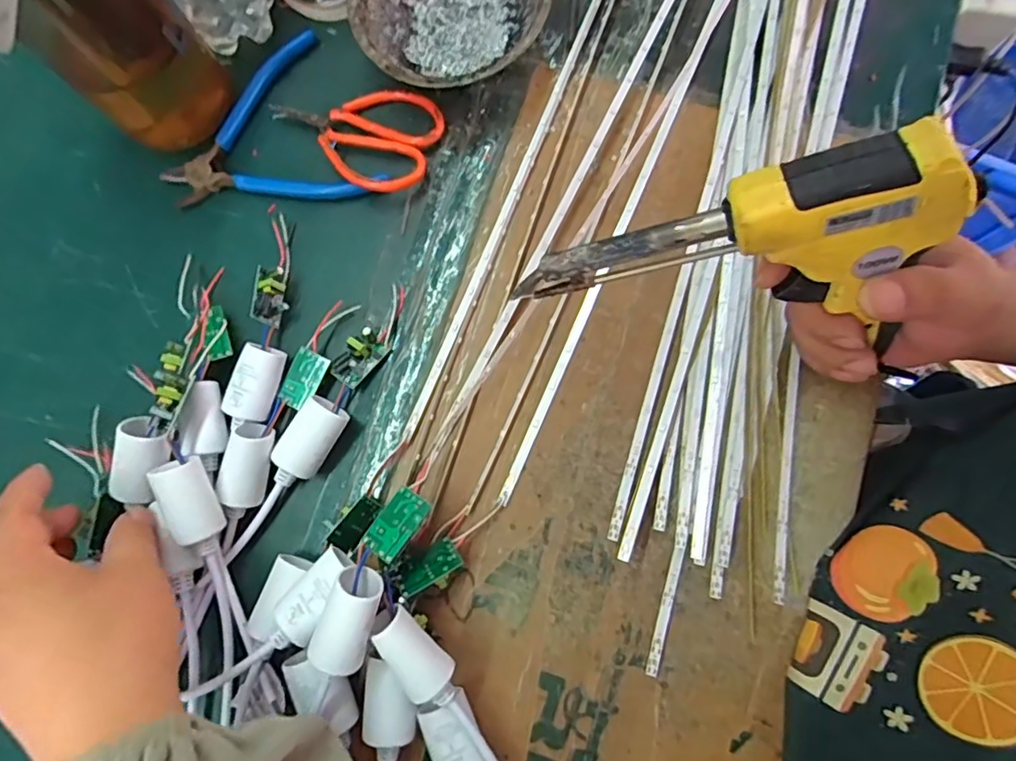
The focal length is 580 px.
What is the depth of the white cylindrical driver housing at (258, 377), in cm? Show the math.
Edge pixels: (265, 348), (239, 423)
Physical span across the view ≈ 4.7 cm
Span in the image = √((265 − 239)² + (423 − 348)²) = 79 px
Distance from the camera = focal length × physical span ÷ span in the image = 580 × 4.7 ÷ 79 = 34.5 cm
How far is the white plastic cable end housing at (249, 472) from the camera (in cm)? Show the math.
Edge pixels: (254, 423), (236, 509)
Physical span across the view ≈ 5.1 cm
Span in the image = √((254 − 236)² + (509 − 423)²) = 88 px
Distance from the camera = focal length × physical span ÷ span in the image = 580 × 5.1 ÷ 88 = 33.6 cm
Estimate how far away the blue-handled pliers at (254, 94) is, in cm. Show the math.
Edge pixels: (164, 181), (346, 182)
Physical span across the view ≈ 12.6 cm
Span in the image = √((346 − 164)² + (182 − 181)²) = 182 px
Distance from the camera = focal length × physical span ÷ span in the image = 580 × 12.6 ÷ 182 = 40.2 cm
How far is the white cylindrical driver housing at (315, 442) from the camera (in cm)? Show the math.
Edge pixels: (332, 402), (287, 474)
Physical span across the view ≈ 5.0 cm
Span in the image = √((332 − 287)² + (474 − 402)²) = 85 px
Distance from the camera = focal length × physical span ÷ span in the image = 580 × 5.0 ÷ 85 = 34.1 cm
